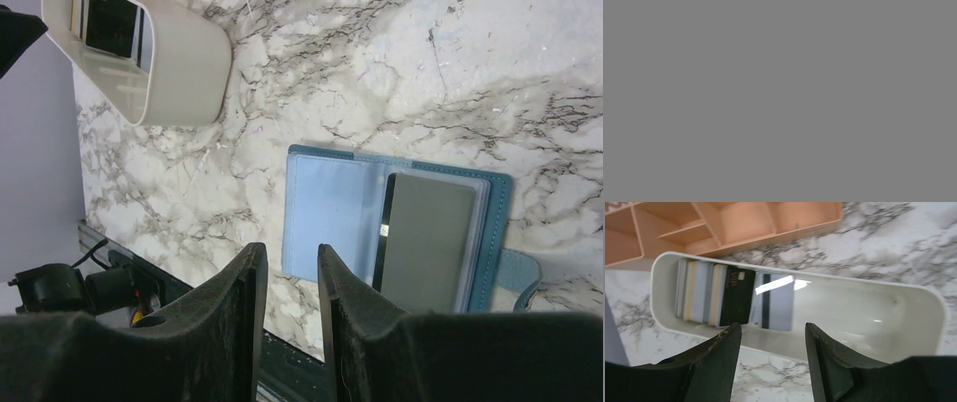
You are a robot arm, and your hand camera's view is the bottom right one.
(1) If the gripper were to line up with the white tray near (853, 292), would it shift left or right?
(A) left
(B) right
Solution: B
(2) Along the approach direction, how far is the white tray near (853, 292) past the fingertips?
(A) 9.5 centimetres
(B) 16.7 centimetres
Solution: A
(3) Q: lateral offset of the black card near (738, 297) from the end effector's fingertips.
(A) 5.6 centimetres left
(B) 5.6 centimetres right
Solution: A
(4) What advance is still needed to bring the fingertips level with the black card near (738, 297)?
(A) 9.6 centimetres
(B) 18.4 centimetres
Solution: A
